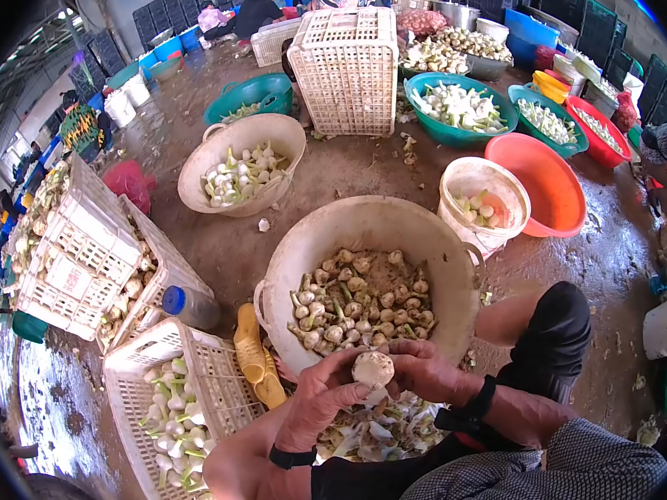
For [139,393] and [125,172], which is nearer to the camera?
[139,393]

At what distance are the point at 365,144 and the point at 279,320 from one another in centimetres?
83.6

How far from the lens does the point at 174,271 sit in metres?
0.61

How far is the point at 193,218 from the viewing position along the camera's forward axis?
100.2 centimetres

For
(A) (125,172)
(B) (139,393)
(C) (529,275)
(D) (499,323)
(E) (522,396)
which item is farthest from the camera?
(A) (125,172)

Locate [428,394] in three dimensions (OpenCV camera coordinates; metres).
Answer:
(0.133, 0.205, 0.302)

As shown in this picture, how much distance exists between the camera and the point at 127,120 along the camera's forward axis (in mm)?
1983

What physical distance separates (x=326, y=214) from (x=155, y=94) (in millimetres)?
3585

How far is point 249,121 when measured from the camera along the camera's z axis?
1021mm

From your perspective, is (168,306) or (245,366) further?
(245,366)

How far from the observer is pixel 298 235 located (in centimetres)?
70.2

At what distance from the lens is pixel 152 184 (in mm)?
1133

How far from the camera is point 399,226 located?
2.417ft

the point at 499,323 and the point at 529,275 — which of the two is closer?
the point at 499,323

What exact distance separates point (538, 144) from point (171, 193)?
5.873ft

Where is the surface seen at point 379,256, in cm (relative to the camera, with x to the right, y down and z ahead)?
(14.5, 1.9, 80.3)

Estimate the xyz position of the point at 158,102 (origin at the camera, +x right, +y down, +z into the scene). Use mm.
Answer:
(-2120, -1795, 2149)

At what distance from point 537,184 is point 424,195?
21.81 inches

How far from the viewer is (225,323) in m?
0.72

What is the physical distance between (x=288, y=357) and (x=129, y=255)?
1.582 feet

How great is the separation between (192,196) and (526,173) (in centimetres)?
138.8

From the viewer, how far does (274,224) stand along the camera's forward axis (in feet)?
3.00

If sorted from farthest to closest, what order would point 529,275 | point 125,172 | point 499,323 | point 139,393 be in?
point 125,172 → point 529,275 → point 139,393 → point 499,323
